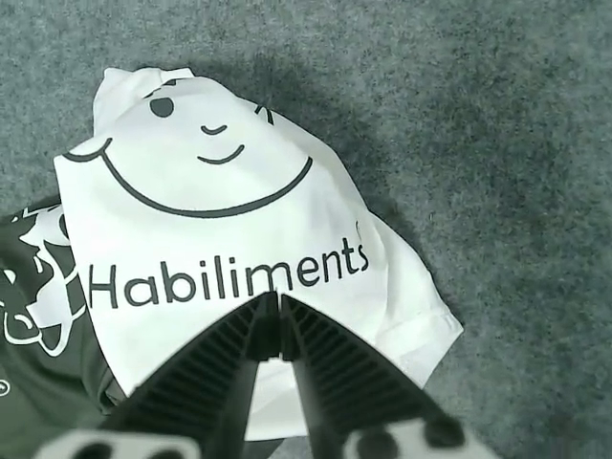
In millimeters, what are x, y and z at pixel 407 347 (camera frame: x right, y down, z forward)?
(61, 69, 255)

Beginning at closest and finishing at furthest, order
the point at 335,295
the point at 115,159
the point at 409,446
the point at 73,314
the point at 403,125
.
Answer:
the point at 409,446
the point at 115,159
the point at 335,295
the point at 73,314
the point at 403,125

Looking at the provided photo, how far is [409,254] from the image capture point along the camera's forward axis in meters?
0.251

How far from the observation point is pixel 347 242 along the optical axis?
0.677 feet

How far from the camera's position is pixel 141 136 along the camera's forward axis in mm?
178

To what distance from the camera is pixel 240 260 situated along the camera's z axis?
180 millimetres

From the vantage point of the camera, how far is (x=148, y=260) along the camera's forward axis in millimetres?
177

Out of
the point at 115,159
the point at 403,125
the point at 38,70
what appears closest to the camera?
the point at 115,159

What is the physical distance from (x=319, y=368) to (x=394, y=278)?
0.154 m

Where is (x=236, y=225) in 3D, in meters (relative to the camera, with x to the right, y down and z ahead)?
(-0.028, -0.002, 0.181)

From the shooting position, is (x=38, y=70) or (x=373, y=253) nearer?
(x=373, y=253)

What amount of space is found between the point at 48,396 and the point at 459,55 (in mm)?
314

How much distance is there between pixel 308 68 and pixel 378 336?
0.170 metres

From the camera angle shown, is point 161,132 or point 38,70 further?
point 38,70

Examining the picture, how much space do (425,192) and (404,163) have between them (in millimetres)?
23

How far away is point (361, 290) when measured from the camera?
0.699 feet

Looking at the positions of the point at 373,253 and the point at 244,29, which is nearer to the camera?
the point at 373,253

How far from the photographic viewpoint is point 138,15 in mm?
289

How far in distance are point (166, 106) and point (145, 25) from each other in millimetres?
141

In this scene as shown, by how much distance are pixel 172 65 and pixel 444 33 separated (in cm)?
17.4

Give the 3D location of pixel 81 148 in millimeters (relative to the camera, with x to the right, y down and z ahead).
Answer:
(-88, -33, 171)

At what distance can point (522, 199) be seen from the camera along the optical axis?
10.25 inches

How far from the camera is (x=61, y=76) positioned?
296mm
